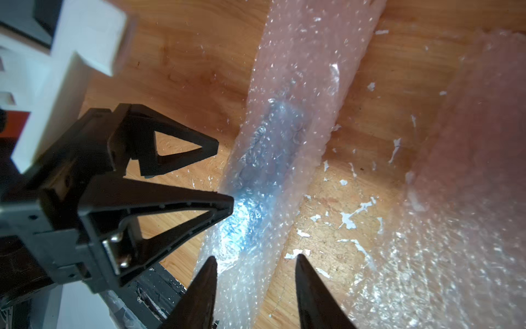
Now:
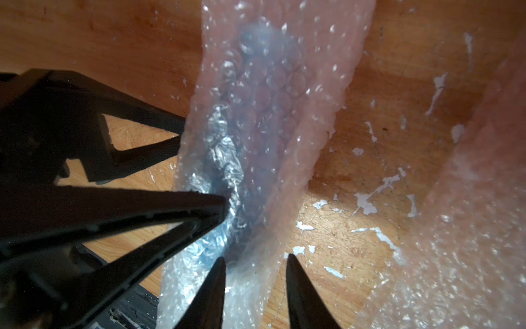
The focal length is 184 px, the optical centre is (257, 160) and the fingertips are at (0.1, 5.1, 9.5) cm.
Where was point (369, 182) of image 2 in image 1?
[351, 205]
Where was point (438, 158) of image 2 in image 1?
[397, 192]
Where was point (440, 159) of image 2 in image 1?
[398, 194]
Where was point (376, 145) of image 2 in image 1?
[356, 179]
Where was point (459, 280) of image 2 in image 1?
[410, 283]
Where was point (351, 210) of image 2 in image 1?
[337, 224]
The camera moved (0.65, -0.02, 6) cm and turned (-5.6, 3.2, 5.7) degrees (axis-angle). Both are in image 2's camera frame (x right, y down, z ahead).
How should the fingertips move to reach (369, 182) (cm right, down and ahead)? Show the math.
Same point in image 1: (351, 205)
Lens distortion: small
Corrected for the turn = (351, 205) rotated by (5.6, -3.2, -5.7) degrees = (340, 177)
Parallax in x = 340 - 369 = -29 px
Pixels from centre = 340 - 257 = 83 px
Depth = (focal length · move right - pixels from centre · move ahead) / parallax = (184 · 0.65 - 83 · 6) / (-29) = (119.6 - 498) / (-29) = -378.4 / (-29) = 13.0 cm
Right of the camera ≈ 8.0 cm
Down from the camera ≈ 1.4 cm
From the fingertips = (right, down, depth) - fingertips = (8.0, 1.4, 13.0) - (0.1, 5.1, 9.5) = (7.9, -3.7, 3.5) cm
Between the fingers? no
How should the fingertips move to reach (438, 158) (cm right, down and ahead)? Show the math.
Same point in image 1: (397, 192)
Lens distortion: small
Corrected for the turn = (397, 192) rotated by (5.6, -3.2, -5.7) degrees = (382, 160)
Parallax in x = 382 - 438 = -56 px
Pixels from centre = 382 - 257 = 125 px
Depth = (focal length · move right - pixels from centre · move ahead) / parallax = (184 · 0.65 - 125 · 6) / (-56) = (119.6 - 750) / (-56) = -630.4 / (-56) = 11.3 cm
Right of the camera = (x - centre x) · depth / focal length = (438 - 257) · 11.3 / 184 = 11.1 cm
Down from the camera = (y - centre y) · depth / focal length = (158 - 160) · 11.3 / 184 = -0.1 cm
From the fingertips = (right, down, depth) - fingertips = (11.1, -0.1, 11.3) - (0.1, 5.1, 9.5) = (11.0, -5.2, 1.8) cm
Between the fingers? no
